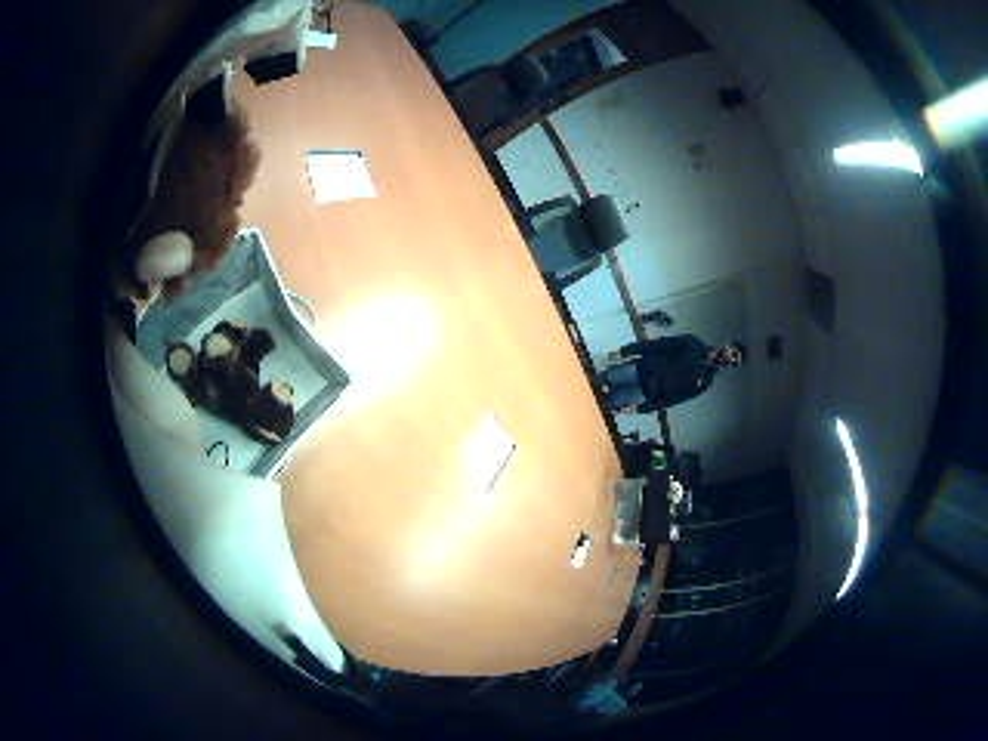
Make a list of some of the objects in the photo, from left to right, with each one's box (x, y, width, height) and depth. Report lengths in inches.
1. white paper sheet: [306, 151, 71, 53]; 15.5 in
2. black office chair: [528, 195, 99, 92]; 47.8 in

